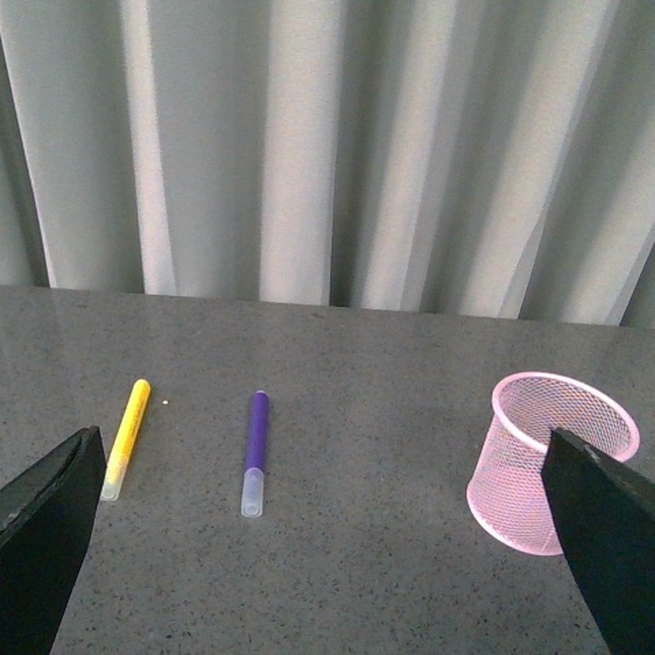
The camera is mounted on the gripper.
Prompt: In a horizontally flipped, selfie-style version of this photo, is the yellow marker at column 119, row 460 on the left or right?
Response: Right.

Prompt: If the robot shifts sideways to the camera's right, does it go toward or away from the yellow marker at column 119, row 460?
Response: Away from.

